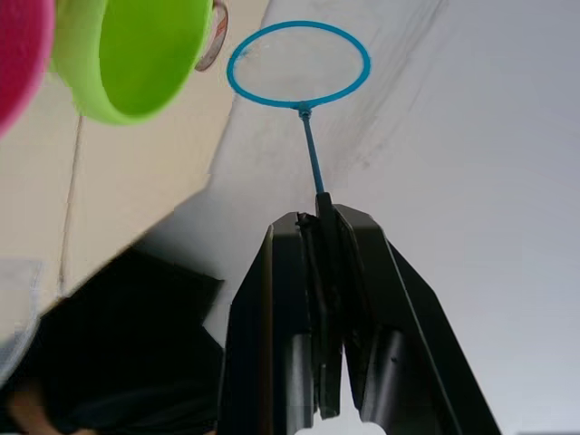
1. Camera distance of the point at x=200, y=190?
It's about 771mm away.
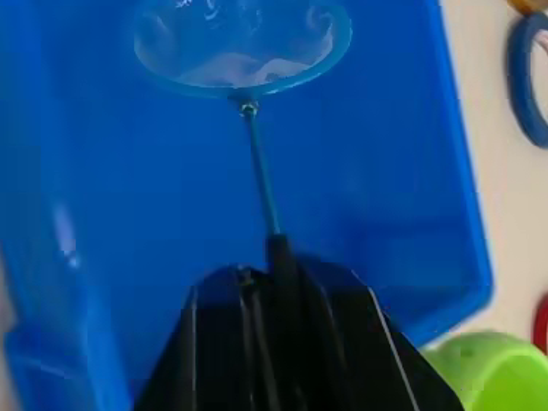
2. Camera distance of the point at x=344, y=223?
It's about 291mm away.
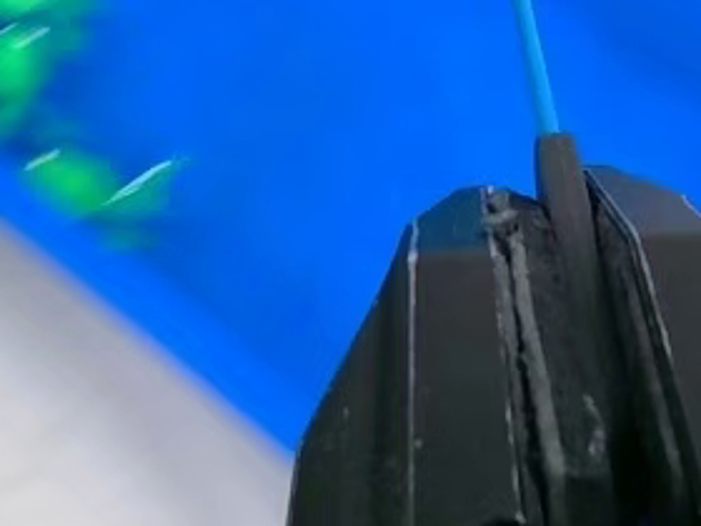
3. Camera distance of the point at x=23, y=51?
It's about 298mm away.
